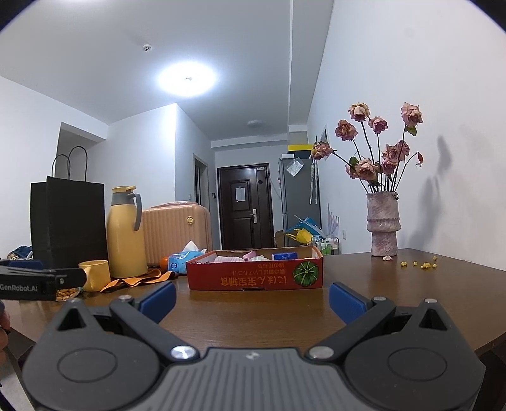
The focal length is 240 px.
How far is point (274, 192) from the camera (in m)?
5.044
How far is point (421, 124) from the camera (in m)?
0.672
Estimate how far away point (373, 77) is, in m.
0.961
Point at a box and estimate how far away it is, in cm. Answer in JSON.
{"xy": [303, 273], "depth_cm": 51.1}
